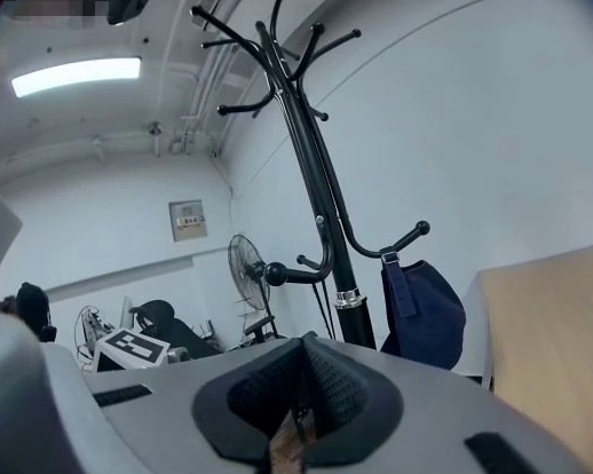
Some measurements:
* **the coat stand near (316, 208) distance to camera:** 27.6 cm.
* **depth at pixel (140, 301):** 174.8 cm.
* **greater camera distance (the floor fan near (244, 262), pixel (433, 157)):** The floor fan near (244, 262).
